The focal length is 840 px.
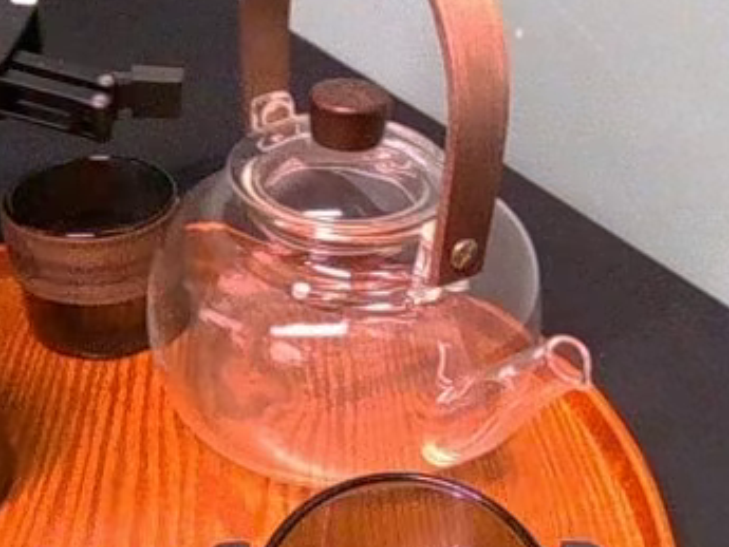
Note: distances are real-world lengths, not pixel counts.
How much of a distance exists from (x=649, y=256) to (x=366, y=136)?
0.238 m

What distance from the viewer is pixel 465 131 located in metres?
0.217

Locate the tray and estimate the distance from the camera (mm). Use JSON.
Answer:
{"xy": [121, 501], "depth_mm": 275}

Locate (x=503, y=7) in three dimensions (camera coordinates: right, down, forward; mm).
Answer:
(83, -158, 502)

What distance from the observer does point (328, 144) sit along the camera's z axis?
0.884ft

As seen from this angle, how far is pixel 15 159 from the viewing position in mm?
493

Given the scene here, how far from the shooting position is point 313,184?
0.269m

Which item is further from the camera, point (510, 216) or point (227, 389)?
point (510, 216)

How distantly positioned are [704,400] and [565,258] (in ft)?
0.381

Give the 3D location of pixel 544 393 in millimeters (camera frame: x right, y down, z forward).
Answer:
(49, 33, 225)

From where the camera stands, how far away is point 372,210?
0.262m

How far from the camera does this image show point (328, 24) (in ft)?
2.236

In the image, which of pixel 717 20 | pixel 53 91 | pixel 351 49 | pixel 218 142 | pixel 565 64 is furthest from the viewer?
pixel 351 49

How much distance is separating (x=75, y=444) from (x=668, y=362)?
0.247 m

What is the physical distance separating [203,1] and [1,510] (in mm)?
620

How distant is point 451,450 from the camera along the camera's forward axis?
0.847ft

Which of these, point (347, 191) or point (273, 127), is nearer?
point (347, 191)

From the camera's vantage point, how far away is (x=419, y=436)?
0.257m
